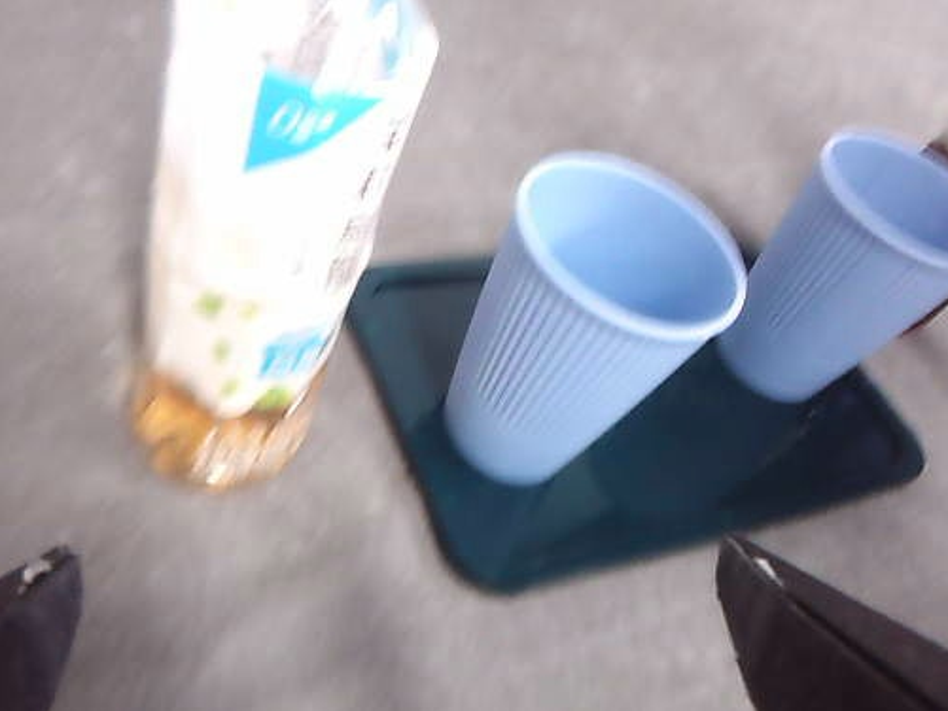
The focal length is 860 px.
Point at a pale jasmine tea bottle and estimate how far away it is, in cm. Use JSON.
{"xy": [286, 190], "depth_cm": 20.7}
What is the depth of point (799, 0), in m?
0.781
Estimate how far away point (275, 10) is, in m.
0.187
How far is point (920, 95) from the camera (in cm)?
72.8
